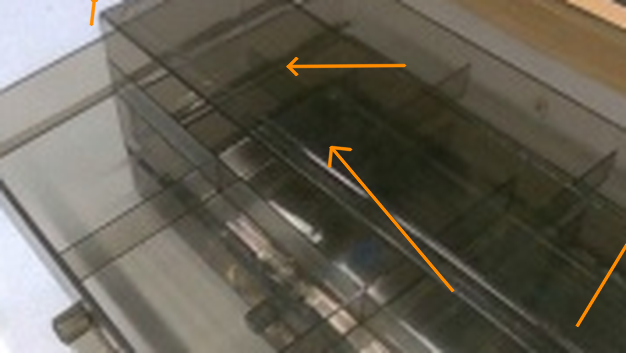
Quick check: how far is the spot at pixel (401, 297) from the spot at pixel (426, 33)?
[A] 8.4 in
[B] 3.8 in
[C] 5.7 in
C
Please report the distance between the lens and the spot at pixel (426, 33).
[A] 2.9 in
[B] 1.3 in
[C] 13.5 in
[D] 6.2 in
C
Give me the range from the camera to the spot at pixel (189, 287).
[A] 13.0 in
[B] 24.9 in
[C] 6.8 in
A
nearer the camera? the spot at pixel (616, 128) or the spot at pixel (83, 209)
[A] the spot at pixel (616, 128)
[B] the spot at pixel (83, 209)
A
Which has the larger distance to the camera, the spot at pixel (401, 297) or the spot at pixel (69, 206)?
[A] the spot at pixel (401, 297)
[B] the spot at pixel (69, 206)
B
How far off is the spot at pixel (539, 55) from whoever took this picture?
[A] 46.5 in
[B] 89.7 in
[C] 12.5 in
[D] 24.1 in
C
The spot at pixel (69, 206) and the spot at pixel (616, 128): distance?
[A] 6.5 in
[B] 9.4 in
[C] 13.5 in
B
